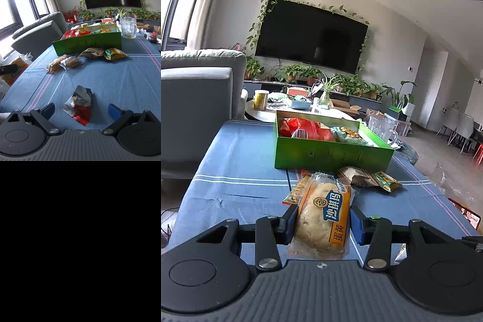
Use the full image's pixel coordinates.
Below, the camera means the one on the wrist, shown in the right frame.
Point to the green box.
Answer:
(332, 153)

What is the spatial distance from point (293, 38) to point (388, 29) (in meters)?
1.698

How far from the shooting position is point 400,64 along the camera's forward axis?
297.1cm

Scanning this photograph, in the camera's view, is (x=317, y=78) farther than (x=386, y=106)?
No

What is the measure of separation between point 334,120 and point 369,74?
109.95 inches

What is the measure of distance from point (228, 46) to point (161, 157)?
2049 millimetres

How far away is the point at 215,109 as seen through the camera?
56.4 cm

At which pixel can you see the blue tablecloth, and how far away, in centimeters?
(235, 161), 35.5 centimeters

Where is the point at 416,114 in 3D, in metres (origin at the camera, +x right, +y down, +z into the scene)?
(2.353, -1.174, 4.093)

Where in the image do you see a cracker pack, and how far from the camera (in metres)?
[349,135], 0.503 metres

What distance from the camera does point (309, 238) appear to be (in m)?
0.114

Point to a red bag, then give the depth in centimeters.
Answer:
[307,129], 38.4 centimeters

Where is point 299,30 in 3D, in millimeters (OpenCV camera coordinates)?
(-315, -1841, 2139)

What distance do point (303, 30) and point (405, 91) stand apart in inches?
87.34

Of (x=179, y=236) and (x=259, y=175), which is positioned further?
(x=259, y=175)

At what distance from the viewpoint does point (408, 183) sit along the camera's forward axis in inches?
17.16

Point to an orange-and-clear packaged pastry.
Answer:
(322, 218)

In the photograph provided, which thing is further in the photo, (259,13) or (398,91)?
(398,91)

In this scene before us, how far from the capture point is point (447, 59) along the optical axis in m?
3.205

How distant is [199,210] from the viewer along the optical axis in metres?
0.220

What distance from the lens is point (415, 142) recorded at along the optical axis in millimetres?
2938

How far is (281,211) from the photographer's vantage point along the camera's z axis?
26.9 centimetres
